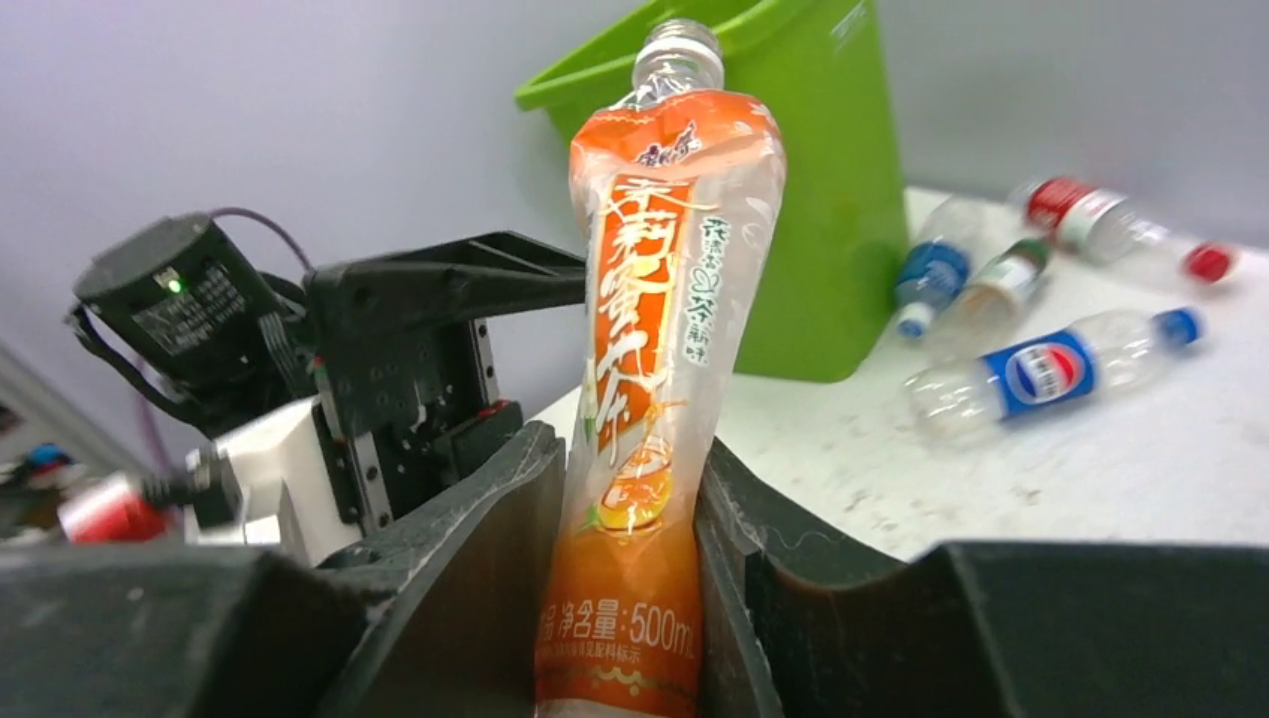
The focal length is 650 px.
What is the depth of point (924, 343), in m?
0.665
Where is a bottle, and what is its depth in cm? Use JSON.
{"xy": [1112, 352], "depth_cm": 52.4}
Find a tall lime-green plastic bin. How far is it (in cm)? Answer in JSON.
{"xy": [804, 63], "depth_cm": 52.7}
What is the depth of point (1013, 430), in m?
0.551
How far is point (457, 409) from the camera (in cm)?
28.6
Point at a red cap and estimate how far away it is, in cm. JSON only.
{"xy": [1209, 261], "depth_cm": 55.3}
